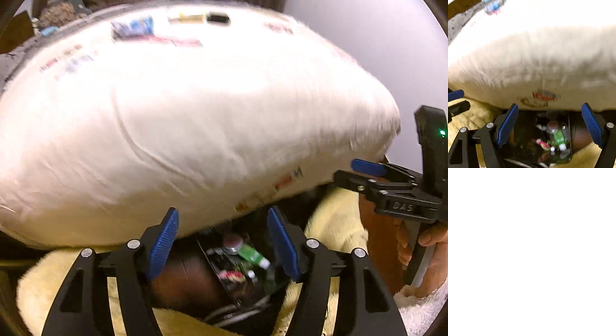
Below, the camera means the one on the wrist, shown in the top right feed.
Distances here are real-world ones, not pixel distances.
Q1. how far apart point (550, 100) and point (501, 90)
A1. 10.7 cm.

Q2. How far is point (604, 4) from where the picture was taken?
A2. 8.2 cm.

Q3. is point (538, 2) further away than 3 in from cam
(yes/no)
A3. Yes.

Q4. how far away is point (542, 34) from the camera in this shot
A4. 11.6 cm.

